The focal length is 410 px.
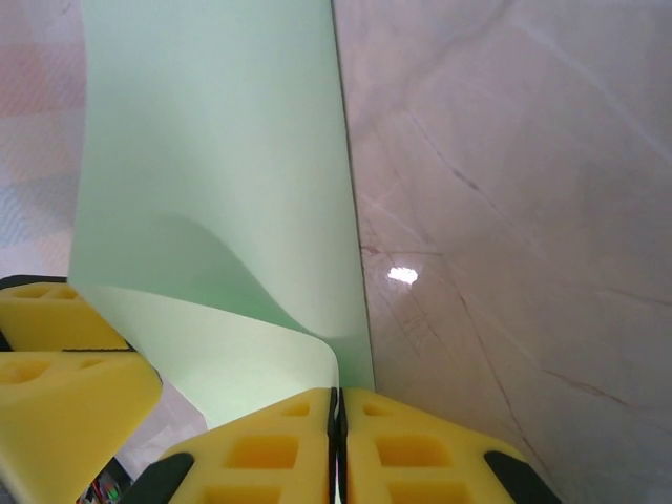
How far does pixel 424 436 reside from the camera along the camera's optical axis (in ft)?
0.225

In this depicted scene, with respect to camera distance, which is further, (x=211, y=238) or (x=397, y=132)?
(x=211, y=238)

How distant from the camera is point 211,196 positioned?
9.7 centimetres

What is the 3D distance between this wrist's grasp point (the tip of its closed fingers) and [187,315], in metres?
0.048

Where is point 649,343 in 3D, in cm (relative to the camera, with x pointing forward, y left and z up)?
(5.4, -4.2, -1.2)

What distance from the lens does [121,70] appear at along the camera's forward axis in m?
0.106

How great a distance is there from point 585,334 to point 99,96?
12.7 cm

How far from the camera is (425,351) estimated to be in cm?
8.0

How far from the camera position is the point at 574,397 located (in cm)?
6.3

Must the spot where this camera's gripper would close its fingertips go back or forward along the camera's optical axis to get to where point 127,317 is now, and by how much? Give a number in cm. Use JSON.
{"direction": "forward", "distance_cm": 2.6}

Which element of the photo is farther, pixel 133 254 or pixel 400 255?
pixel 133 254

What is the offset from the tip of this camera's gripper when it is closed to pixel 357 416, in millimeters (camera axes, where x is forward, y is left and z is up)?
(-18, -3, 6)

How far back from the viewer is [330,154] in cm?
7.6

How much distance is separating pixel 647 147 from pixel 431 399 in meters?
0.058

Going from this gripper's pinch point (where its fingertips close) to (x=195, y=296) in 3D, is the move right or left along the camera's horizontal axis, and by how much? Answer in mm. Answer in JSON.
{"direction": "left", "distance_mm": 37}

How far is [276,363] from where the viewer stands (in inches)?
4.03

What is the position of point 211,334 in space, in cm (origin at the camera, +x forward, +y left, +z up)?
(10.9, 3.2, -2.1)

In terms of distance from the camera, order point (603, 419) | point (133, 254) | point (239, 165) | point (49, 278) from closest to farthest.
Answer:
point (603, 419) < point (239, 165) < point (133, 254) < point (49, 278)

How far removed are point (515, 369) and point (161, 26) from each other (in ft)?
0.334

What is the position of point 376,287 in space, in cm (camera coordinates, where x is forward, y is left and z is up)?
(8.3, -0.9, -0.7)

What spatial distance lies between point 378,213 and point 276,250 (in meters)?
0.026

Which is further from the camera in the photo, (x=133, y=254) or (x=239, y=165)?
(x=133, y=254)

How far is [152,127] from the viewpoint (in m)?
0.103

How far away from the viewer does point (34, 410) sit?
91 mm

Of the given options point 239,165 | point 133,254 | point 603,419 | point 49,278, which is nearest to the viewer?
point 603,419

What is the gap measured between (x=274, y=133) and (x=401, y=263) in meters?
0.035

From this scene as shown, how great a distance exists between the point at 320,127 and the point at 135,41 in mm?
60
